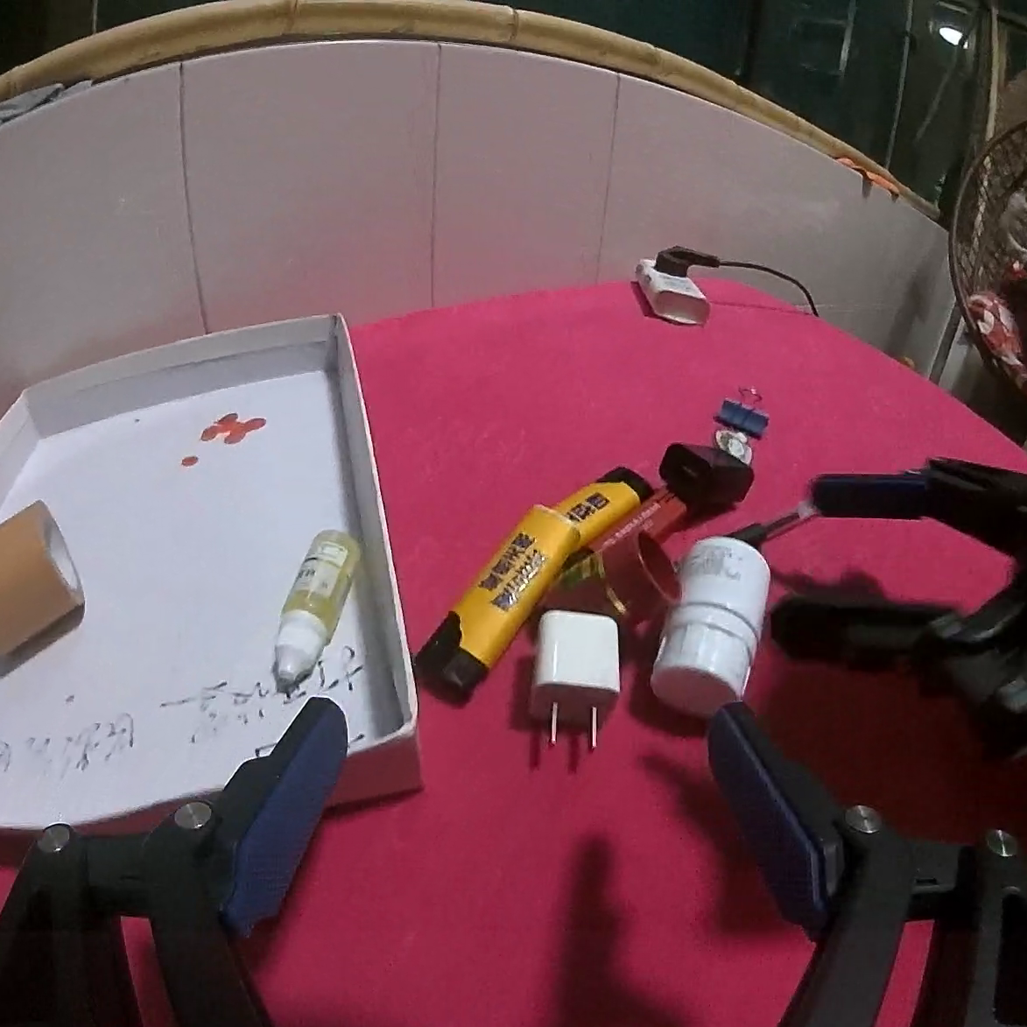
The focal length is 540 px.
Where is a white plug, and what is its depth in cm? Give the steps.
Position in the image: (576, 665)
Edges: (571, 726), (583, 613)
Apparent span = sqrt((583 - 571)**2 + (726 - 613)**2) = 114 px
Physical span ~ 3.7 cm
Distance from the camera = focal length * physical span / apparent span = 540 * 3.7 / 114 = 17.5 cm
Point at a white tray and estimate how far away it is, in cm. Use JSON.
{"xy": [369, 492], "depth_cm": 20.0}
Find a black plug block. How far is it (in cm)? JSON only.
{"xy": [707, 477], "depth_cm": 23.2}
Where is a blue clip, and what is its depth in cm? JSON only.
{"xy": [744, 425], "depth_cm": 31.5}
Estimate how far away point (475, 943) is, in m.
0.12
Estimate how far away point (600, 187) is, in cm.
43.4
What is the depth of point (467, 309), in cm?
43.1
